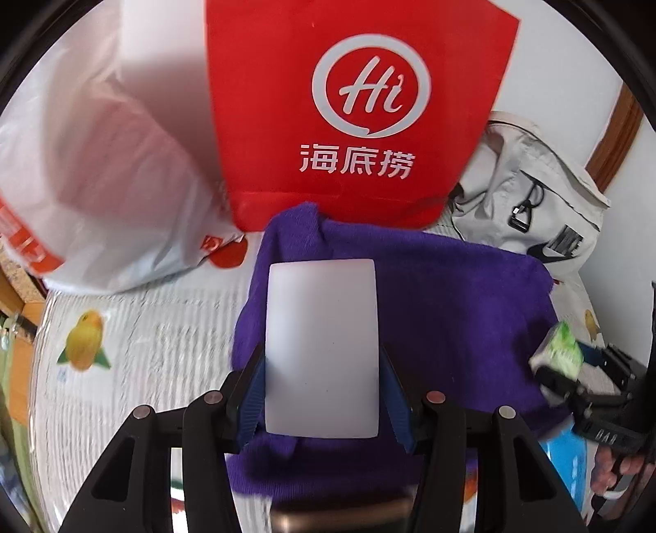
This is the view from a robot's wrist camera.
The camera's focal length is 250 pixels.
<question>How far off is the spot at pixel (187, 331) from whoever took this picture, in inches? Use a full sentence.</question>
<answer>From the lens, the spot at pixel (187, 331) is about 7.4 in away.</answer>
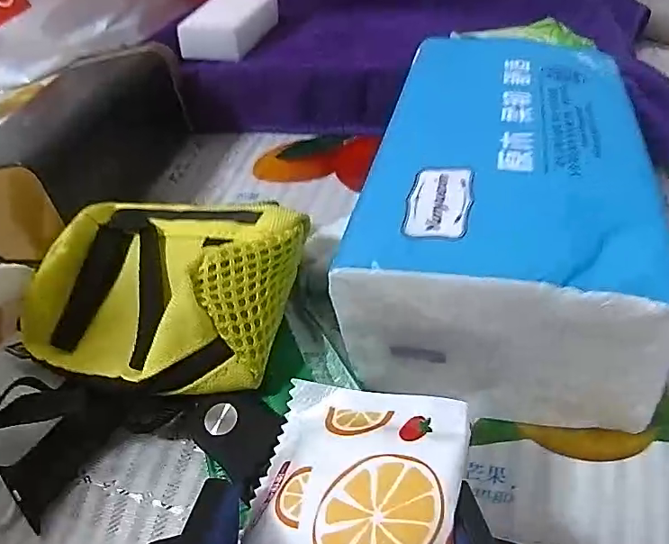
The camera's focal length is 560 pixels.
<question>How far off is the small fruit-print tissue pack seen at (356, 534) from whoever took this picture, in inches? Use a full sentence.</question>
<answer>From the lens, the small fruit-print tissue pack seen at (356, 534) is about 3.8 in away.</answer>
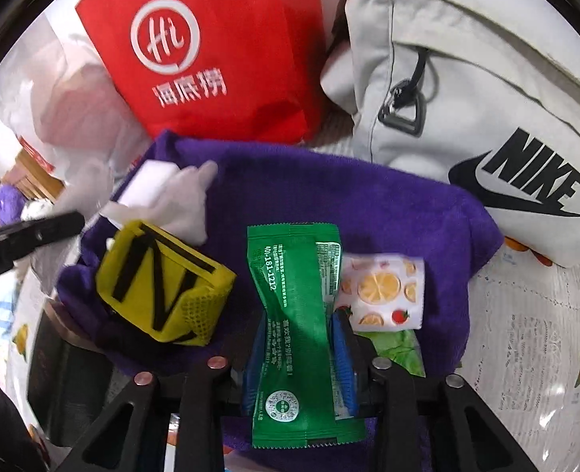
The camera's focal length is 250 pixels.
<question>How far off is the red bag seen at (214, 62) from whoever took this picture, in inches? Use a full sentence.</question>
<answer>From the lens, the red bag seen at (214, 62) is about 6.6 in away.</answer>
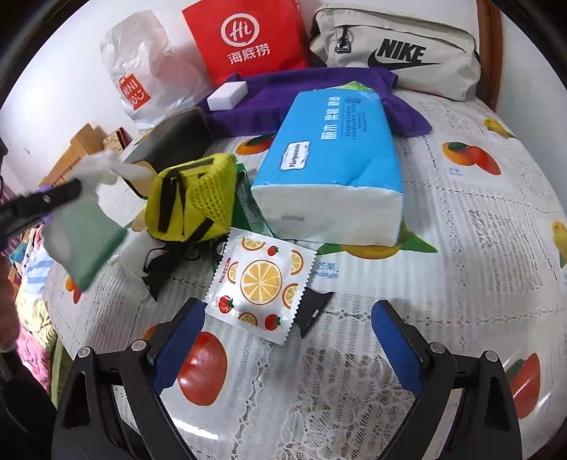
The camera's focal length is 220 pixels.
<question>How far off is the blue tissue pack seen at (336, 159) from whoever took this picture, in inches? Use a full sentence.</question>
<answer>From the lens, the blue tissue pack seen at (336, 159) is about 4.5 in away.</answer>
